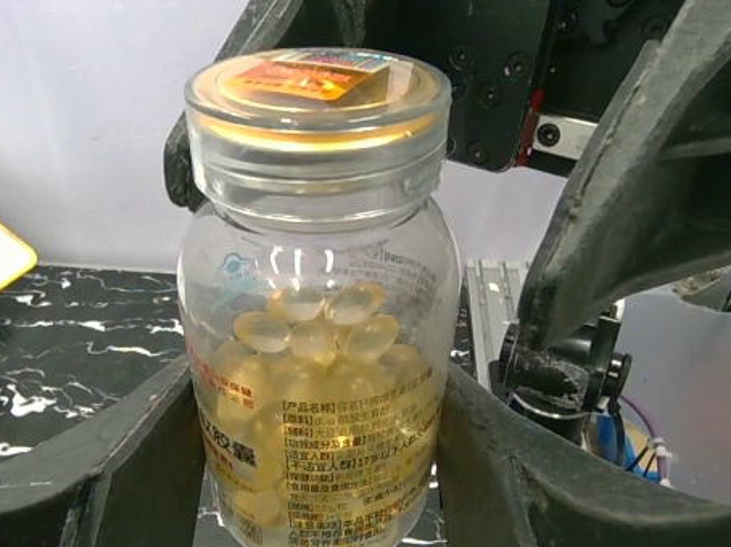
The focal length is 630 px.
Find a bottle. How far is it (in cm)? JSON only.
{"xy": [316, 390], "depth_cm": 9.9}
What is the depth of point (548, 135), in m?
0.162
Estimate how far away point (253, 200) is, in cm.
8.7
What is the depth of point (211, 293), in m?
0.098
